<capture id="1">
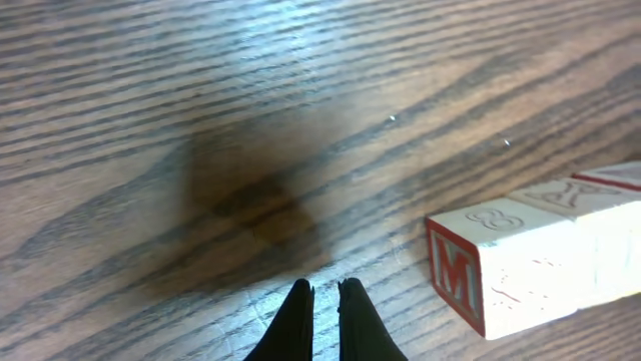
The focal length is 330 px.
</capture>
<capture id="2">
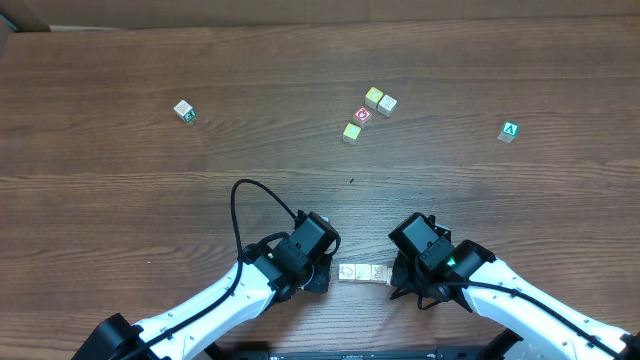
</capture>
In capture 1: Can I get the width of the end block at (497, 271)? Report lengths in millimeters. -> Probably around 45 mm.
